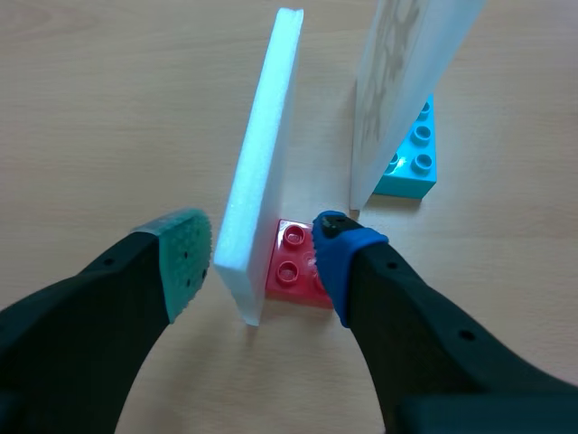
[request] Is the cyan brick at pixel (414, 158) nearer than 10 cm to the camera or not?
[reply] no
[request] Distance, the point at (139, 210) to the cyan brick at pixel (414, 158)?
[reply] The distance is about 14.4 cm.
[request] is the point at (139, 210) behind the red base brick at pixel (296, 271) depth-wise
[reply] yes
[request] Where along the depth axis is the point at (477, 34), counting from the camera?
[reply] The depth is 24.5 cm.
